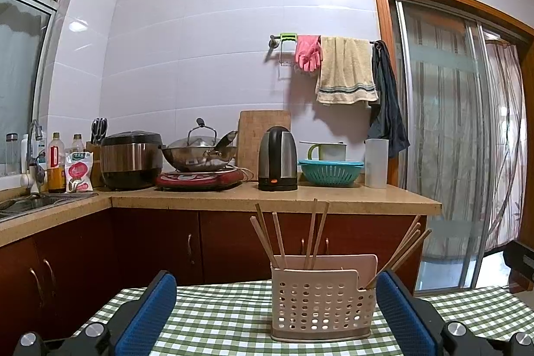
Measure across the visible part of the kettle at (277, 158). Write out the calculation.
True span ≈ 14.0 cm
Edge pixels: (258, 158), (296, 158)
Span in the image = 296 - 258 = 38 px
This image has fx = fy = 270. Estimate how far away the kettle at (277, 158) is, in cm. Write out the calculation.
Distance = focal length × true span / span in the image = 270 × 14.0 / 38 = 99.5 cm
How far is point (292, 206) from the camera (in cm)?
78.5
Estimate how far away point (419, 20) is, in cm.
135.6
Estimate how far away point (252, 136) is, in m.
1.295
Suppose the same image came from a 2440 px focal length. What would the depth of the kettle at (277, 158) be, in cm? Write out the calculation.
Distance = focal length × true span / span in the image = 2440 × 14.0 / 38 = 898.9 cm
